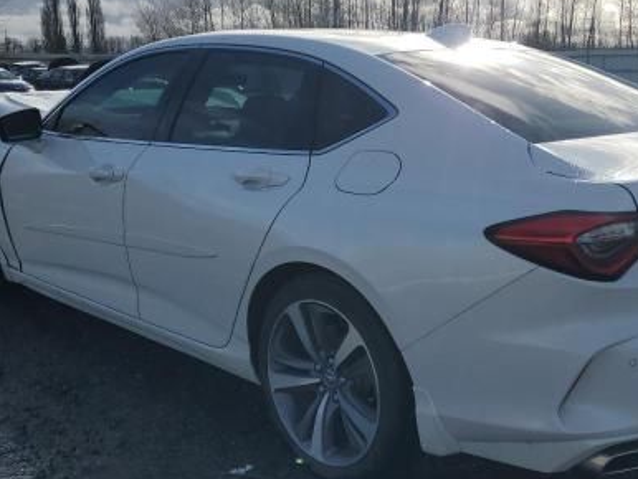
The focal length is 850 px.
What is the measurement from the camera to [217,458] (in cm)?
342

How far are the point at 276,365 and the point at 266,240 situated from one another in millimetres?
517

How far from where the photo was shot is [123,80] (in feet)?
14.0

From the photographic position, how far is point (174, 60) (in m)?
4.02

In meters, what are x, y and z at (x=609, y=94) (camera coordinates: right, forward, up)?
(1.21, 3.51, 0.61)

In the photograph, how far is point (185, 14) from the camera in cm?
4075

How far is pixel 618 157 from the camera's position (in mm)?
2675

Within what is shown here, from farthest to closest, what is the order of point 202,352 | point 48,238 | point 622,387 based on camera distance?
point 48,238
point 202,352
point 622,387

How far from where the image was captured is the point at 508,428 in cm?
256

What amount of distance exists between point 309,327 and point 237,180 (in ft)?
2.13

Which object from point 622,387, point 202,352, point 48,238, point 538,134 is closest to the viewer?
point 622,387

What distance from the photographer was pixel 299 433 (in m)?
3.30

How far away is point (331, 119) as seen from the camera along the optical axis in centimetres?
319

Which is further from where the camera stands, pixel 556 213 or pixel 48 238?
pixel 48 238

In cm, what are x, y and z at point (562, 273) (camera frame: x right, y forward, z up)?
(69, 239, -10)

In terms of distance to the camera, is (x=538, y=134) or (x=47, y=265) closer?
(x=538, y=134)

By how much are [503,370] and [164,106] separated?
212 centimetres

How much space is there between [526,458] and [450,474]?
2.31ft

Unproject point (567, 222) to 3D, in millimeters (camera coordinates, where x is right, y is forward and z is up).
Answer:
(708, 2392, 49)

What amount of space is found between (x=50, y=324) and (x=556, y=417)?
345cm

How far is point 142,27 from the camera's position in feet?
181

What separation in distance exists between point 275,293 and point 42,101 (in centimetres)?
346

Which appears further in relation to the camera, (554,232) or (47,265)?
(47,265)
